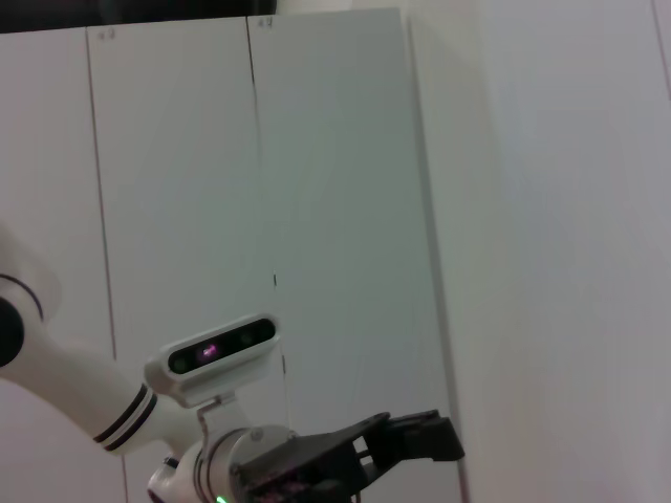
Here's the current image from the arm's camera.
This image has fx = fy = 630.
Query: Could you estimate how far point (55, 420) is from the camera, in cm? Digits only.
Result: 145.2
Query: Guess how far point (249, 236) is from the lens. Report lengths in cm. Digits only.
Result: 141.0
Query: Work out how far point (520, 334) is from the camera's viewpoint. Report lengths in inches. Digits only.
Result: 40.6
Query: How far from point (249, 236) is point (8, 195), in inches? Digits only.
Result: 21.1
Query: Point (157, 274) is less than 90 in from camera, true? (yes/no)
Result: yes
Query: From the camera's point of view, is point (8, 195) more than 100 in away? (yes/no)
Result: no
